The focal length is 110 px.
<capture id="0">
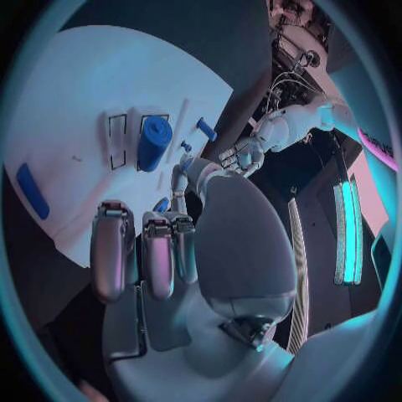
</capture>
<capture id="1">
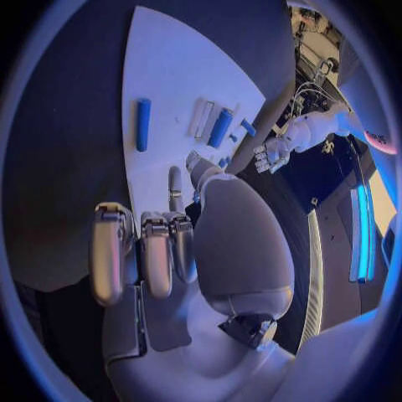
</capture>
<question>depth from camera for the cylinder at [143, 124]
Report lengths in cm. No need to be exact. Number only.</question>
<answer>10</answer>
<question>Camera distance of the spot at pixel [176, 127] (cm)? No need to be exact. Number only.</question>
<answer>16</answer>
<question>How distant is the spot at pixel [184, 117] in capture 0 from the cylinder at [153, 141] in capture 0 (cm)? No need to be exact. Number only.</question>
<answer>10</answer>
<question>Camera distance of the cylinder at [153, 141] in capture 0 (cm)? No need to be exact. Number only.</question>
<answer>11</answer>
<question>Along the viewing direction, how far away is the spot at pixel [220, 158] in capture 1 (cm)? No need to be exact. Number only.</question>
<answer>36</answer>
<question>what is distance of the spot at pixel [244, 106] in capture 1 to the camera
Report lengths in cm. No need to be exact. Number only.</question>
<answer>24</answer>
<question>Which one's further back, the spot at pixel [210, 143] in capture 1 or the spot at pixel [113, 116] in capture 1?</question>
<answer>spot at pixel [210, 143] in capture 1</answer>
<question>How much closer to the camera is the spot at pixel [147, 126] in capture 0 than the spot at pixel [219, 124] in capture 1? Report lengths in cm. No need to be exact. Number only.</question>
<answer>7</answer>
